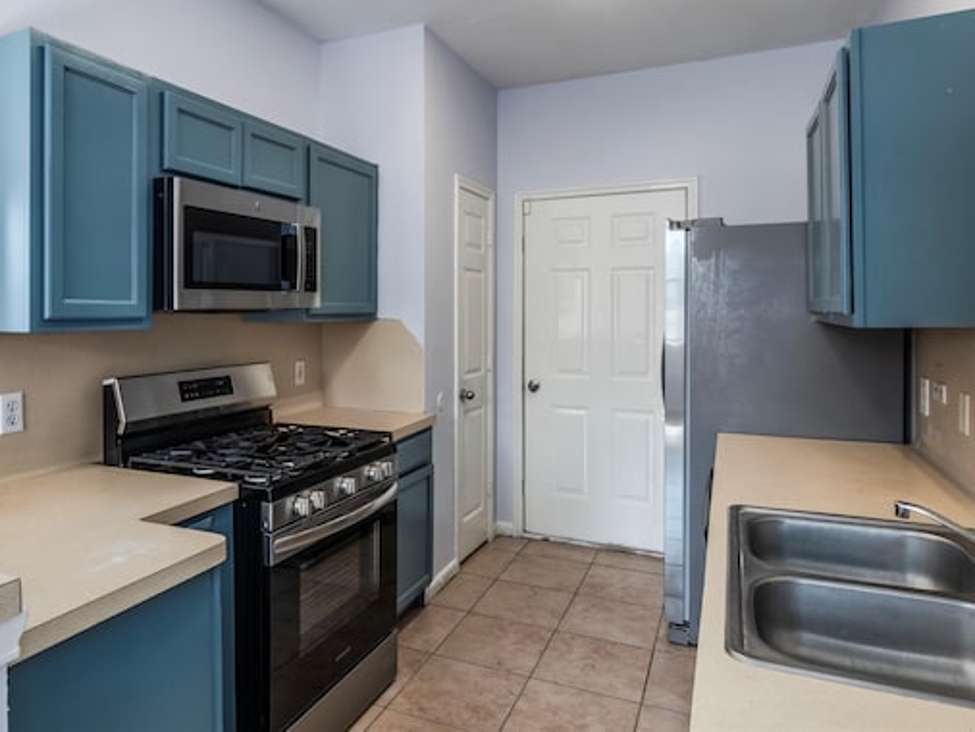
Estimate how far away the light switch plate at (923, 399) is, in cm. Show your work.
Opposite edges: (923, 377), (923, 416)
Actual span ≈ 13.6 cm
Span in pixels = 416 - 377 = 39 px
Focal length ≈ 690 px
Distance from the camera = focal length × actual span / span in pixels = 690 × 13.6 / 39 = 240.6 cm
